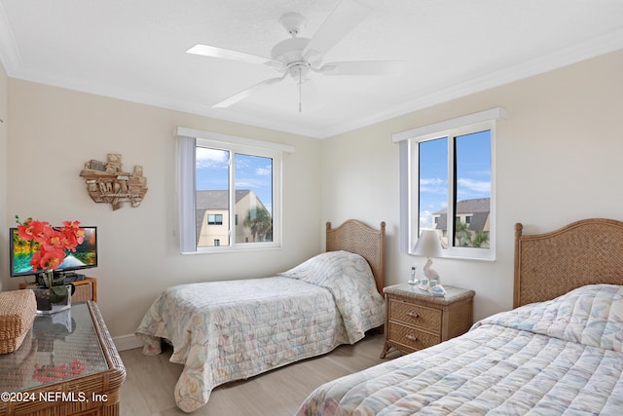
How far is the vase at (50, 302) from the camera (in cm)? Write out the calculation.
Edges: (27, 288), (71, 288)
True size: about 20.7 cm
Size in the image = 71 - 27 = 44 px
Focal length: about 340 px
Depth = focal length * true size / size in the image = 340 * 20.7 / 44 = 160.0 cm
